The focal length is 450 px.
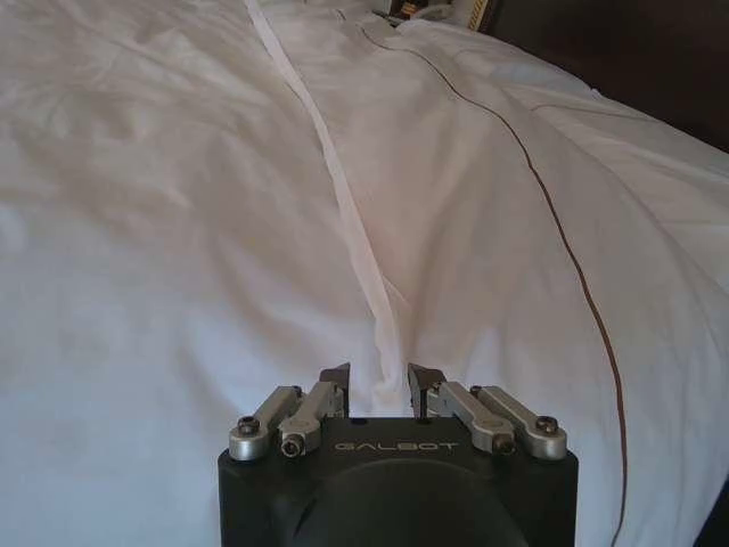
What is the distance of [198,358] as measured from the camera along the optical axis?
319 millimetres

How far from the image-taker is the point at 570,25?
131.1 centimetres

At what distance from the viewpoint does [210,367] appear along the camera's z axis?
0.32 m

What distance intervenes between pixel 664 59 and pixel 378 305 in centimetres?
107.3

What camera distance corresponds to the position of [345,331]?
0.963 ft

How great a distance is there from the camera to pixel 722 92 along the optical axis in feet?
2.97

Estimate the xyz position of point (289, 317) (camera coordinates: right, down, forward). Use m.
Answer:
(-0.045, 0.027, 0.294)

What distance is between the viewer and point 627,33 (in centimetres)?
112.2

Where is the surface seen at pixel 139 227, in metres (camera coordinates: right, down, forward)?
(-0.153, -0.034, 0.310)

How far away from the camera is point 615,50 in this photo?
3.770 ft

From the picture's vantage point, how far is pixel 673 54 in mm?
997

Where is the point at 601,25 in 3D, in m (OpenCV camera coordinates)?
(0.665, -0.684, 1.201)

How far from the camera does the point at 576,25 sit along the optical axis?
1282 millimetres

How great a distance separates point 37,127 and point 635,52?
1275mm

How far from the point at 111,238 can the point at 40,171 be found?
12.0cm
